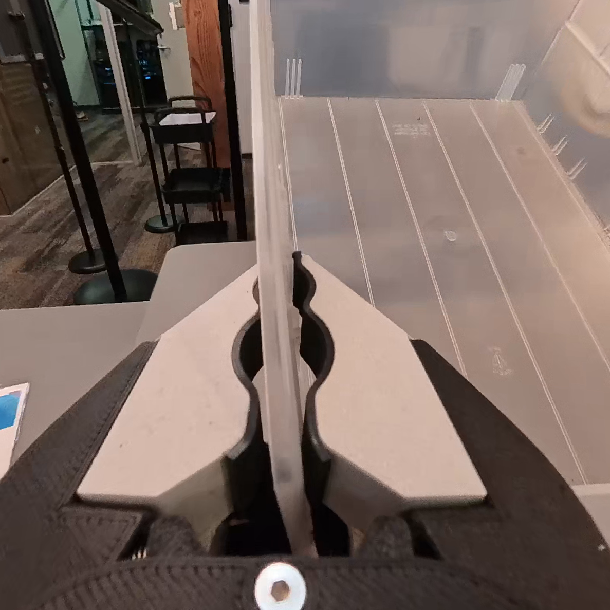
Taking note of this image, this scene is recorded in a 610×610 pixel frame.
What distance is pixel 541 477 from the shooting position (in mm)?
68

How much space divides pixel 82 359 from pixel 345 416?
0.500 m

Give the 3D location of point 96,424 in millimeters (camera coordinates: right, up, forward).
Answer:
(-38, -21, 73)

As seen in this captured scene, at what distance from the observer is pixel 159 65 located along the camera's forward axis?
160.55 inches

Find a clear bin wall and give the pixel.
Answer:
(271,131)

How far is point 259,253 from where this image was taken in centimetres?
11.2

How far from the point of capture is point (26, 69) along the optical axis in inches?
119.40

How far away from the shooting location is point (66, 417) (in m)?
0.074

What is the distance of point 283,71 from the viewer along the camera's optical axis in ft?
0.934

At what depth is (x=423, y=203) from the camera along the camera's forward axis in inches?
10.01

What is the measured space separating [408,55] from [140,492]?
30.9 centimetres

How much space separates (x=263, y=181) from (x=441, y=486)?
85 mm

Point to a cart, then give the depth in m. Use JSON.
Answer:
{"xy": [193, 191], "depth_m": 1.831}

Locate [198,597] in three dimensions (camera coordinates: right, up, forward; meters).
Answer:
(-0.013, -0.034, 0.048)

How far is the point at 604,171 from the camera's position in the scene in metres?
0.247
